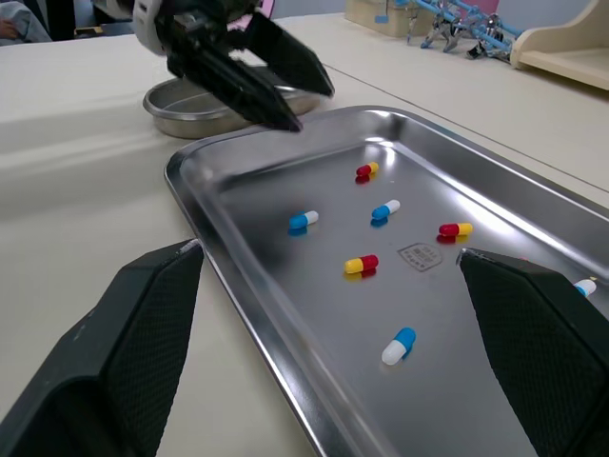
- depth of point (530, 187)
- 9.2 inches.
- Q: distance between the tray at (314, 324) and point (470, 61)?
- 20.2 inches.
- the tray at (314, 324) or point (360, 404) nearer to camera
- Point (360, 404).
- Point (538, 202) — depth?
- 9.1 inches.
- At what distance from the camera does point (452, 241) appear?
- 8.8 inches.
